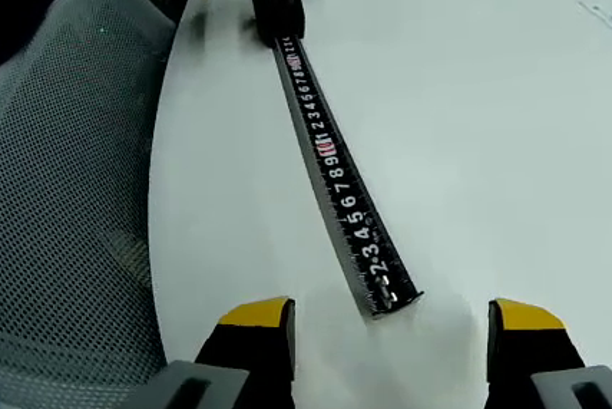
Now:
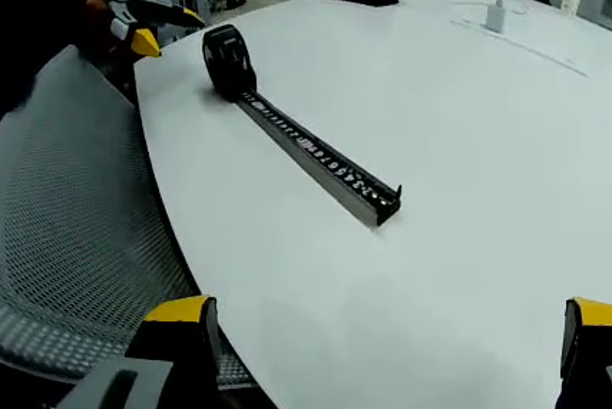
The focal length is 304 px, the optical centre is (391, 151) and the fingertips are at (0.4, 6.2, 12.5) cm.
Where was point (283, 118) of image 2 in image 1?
[314, 85]
